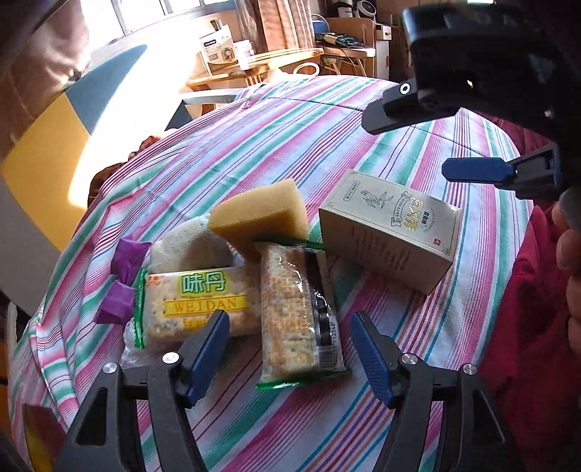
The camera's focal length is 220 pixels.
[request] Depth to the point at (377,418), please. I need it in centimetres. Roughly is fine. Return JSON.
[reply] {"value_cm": 11}
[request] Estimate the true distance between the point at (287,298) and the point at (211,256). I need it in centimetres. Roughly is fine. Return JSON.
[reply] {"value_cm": 8}
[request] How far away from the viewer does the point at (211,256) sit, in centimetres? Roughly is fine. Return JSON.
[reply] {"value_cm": 17}
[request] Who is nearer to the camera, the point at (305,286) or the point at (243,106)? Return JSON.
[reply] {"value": "point at (305,286)"}
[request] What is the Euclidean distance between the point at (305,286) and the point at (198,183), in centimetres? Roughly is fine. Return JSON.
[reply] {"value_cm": 22}
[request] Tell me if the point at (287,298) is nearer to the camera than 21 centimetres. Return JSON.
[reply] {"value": true}
